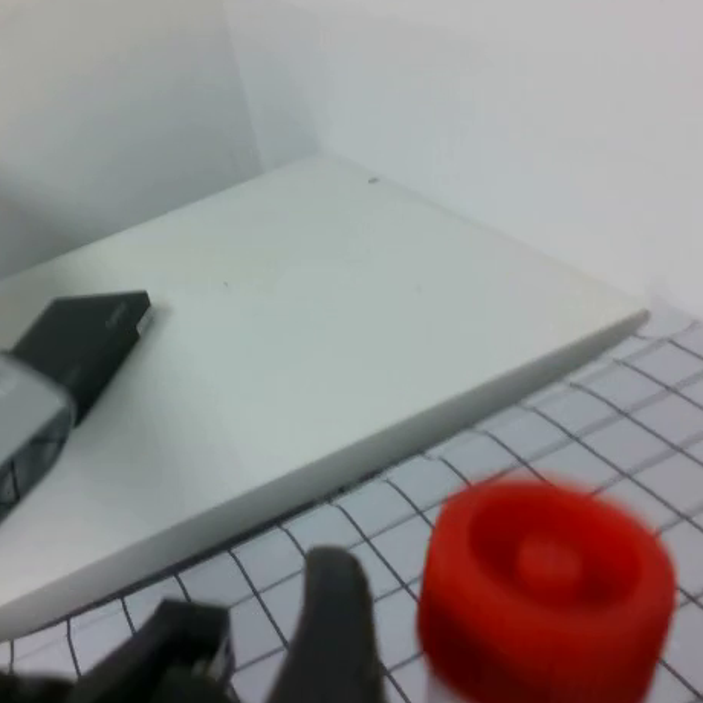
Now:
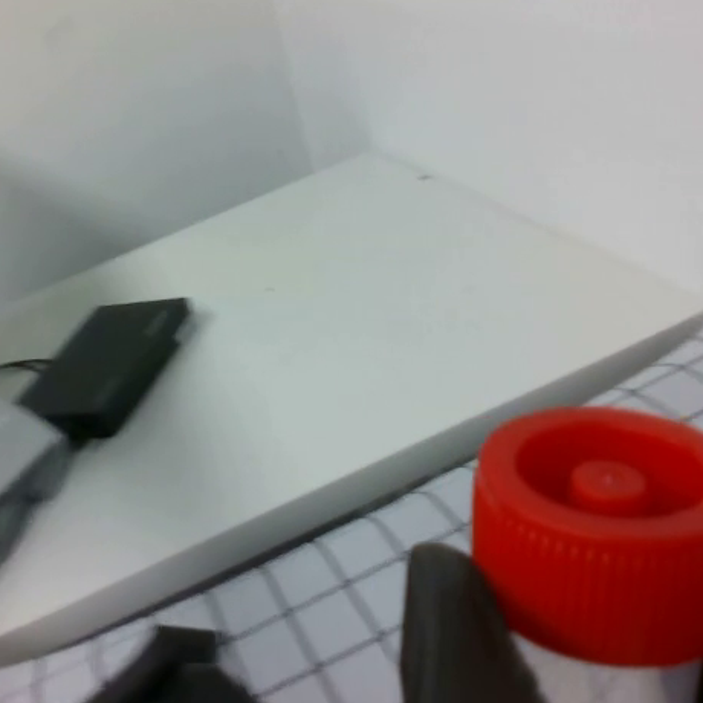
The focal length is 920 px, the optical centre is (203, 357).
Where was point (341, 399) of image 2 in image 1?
[300, 392]
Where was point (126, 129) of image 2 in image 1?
[81, 124]
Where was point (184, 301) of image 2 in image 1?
[144, 294]
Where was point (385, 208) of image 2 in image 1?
[338, 209]
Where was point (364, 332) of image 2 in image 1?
[321, 327]
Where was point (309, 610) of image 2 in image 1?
[271, 592]
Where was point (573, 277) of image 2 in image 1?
[519, 278]
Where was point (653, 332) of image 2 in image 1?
[593, 330]
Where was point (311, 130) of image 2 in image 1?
[263, 131]
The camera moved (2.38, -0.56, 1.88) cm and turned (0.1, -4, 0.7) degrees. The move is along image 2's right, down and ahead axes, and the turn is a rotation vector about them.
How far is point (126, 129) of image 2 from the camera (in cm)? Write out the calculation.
Same point in image 1: (81, 124)
Lens distortion: small
Without the rotation = (81, 124) rotated by (-0.1, 4, -0.7) degrees = (143, 128)
Disparity in x = 143 - 126 = 17 px
Pixels from centre = 143 - 203 = -60 px
Depth = (focal length * move right - pixels from centre * move ahead) / disparity = (920 * 2.38 - (-60) * 1.88) / 17 = (2189.6 - (-112.8)) / 17 = 2302.4 / 17 = 135.4 cm
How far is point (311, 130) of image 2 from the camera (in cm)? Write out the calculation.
Same point in image 1: (263, 131)
Lens distortion: small
Without the rotation = (263, 131) rotated by (-0.1, 4, -0.7) degrees = (325, 130)
Disparity in x = 325 - 311 = 14 px
Pixels from centre = 325 - 203 = 122 px
Depth = (focal length * move right - pixels from centre * move ahead) / disparity = (920 * 2.38 - 122 * 1.88) / 14 = (2189.6 - 229.36) / 14 = 1960.24 / 14 = 140.0 cm
